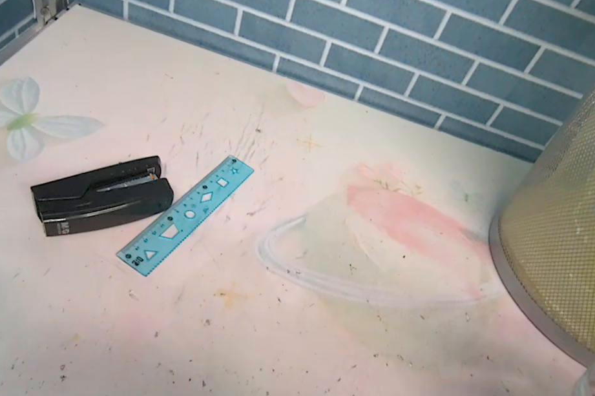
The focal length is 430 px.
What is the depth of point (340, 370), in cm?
32.8
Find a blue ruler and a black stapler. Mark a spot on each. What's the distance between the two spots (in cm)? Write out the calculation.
Blue ruler: pixel (156, 242), depth ≈ 35.7 cm
Black stapler: pixel (117, 194), depth ≈ 34.9 cm
Difference in the image plane ≈ 4.7 cm
Depth difference = 35.7 − 34.9 = 0.8 cm
Total distance = √(difference in the image plane² + depth difference²) = √(4.7² + 0.8²) = 4.8 cm
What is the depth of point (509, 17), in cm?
52.2
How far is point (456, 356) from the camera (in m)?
0.362
